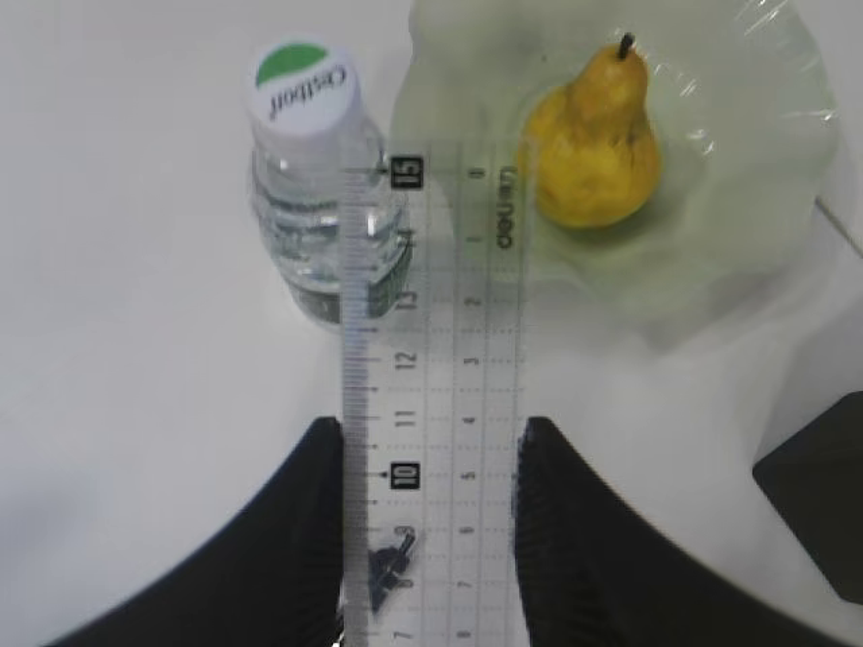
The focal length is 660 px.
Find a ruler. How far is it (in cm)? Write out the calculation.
Pixel: (433, 418)
Endpoints: (344, 393), (521, 393)
Apparent span = 521 - 344 = 177 px
Real span ≈ 3.1 cm
Depth = focal length * real span / apparent span = 660 * 3.1 / 177 = 11.6 cm
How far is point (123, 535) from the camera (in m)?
0.314
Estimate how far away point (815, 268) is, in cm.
36.4
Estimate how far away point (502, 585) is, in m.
0.122
